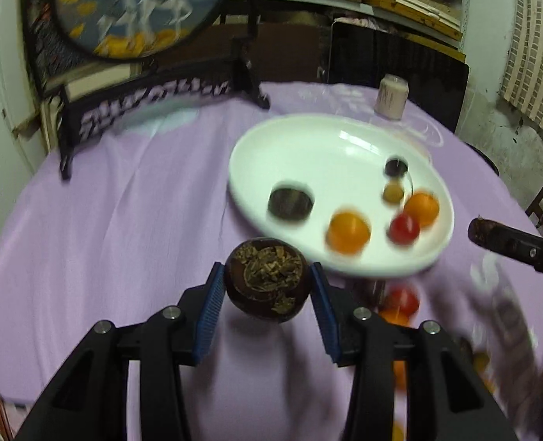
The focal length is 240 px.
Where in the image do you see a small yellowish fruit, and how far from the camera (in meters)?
[394, 192], 0.236 meters

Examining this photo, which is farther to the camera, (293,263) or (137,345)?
(293,263)

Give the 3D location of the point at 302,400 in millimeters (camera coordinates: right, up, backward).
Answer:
(21, -121, -126)

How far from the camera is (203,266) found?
7.50 inches

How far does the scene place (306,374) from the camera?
139mm

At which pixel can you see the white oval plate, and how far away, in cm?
[305, 142], 31.0 cm

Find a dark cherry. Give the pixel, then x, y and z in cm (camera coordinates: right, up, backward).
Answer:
(396, 166), at (15.7, 6.6, -26.6)

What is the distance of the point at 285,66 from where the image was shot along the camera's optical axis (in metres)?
0.936

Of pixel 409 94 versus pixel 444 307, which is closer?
pixel 444 307

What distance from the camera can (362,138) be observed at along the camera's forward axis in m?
0.318

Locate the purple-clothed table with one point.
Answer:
(110, 232)

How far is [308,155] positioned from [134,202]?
0.218 metres

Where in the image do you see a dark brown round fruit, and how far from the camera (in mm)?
[268,280], 105 mm

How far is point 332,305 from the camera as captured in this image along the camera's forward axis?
0.085m

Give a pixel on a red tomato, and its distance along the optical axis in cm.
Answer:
(405, 229), 19.1 cm

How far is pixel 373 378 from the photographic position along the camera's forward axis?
0.049 meters

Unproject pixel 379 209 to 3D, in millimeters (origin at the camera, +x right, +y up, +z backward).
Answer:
(117, 10, -242)

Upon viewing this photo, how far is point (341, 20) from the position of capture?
0.826 m

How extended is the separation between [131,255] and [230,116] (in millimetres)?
297

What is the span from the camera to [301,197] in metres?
0.211

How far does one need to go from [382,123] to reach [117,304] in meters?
0.507

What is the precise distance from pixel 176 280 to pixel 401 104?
506 mm

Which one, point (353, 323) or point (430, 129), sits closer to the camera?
point (353, 323)
